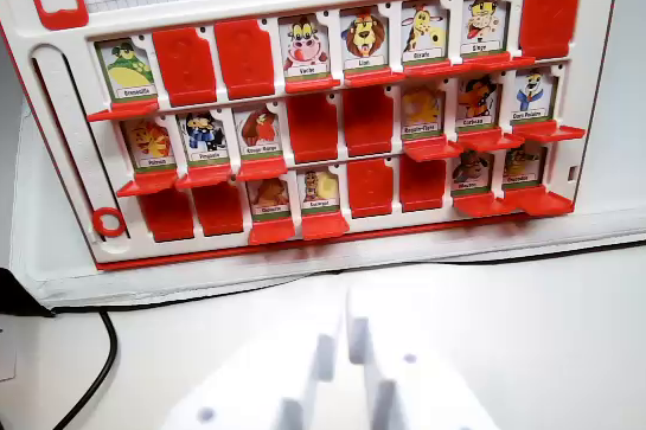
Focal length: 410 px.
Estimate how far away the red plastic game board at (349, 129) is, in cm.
22.4
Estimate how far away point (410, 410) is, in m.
0.065
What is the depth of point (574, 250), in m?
0.276
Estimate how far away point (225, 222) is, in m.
0.260
